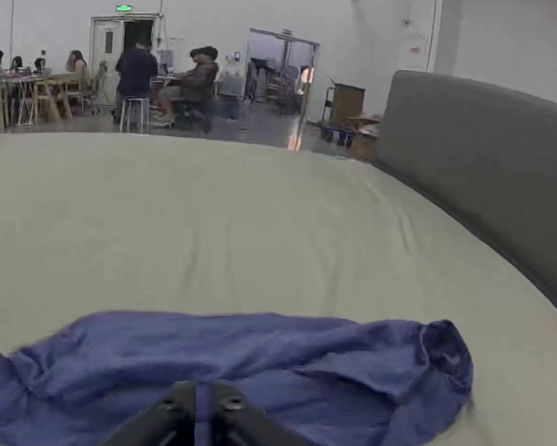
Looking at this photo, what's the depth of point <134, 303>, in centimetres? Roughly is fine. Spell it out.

Thirty-four centimetres

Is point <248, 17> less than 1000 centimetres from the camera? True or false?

True

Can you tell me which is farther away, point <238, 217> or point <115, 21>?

Point <115, 21>

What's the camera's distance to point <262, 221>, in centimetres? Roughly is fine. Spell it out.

Sixty-three centimetres

